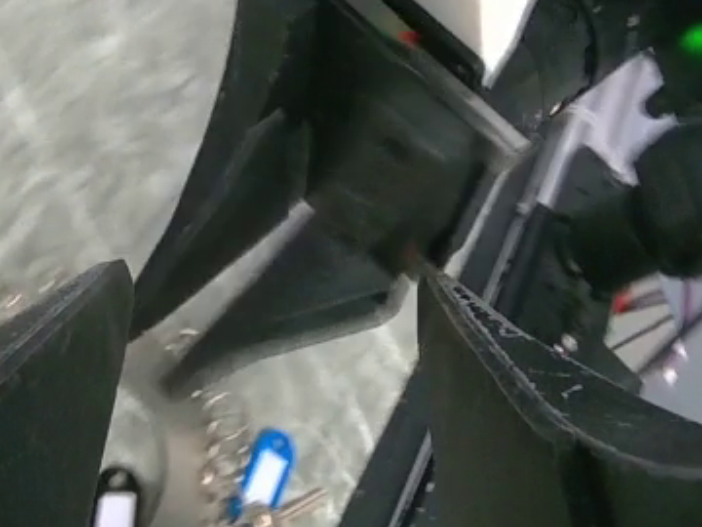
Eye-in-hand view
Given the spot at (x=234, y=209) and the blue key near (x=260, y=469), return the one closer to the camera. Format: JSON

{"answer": "spot at (x=234, y=209)"}

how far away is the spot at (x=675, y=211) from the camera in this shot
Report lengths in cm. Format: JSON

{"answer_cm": 45.0}

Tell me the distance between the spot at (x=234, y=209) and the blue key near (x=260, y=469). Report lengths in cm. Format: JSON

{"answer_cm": 18.8}

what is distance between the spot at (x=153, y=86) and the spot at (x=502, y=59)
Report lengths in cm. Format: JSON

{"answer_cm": 27.3}

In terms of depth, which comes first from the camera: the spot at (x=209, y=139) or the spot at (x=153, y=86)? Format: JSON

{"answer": "spot at (x=209, y=139)"}

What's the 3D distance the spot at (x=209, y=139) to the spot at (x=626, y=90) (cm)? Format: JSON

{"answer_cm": 56.5}

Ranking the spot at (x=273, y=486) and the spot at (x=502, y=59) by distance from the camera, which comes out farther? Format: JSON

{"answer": "spot at (x=273, y=486)"}

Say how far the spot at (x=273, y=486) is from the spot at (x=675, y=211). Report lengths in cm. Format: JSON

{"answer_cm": 27.4}

